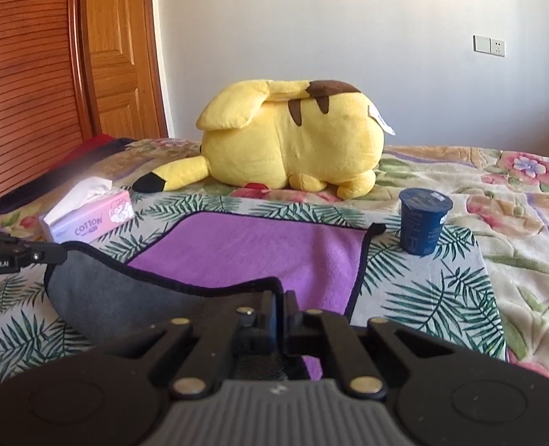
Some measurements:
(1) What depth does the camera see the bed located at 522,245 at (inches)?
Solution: 13 in
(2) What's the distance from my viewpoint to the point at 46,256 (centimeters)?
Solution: 21 cm
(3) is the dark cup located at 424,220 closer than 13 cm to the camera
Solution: no
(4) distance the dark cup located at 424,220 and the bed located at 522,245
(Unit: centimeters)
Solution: 22 cm
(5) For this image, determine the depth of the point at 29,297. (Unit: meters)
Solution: 0.28 m
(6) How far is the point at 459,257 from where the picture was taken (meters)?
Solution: 0.31 m
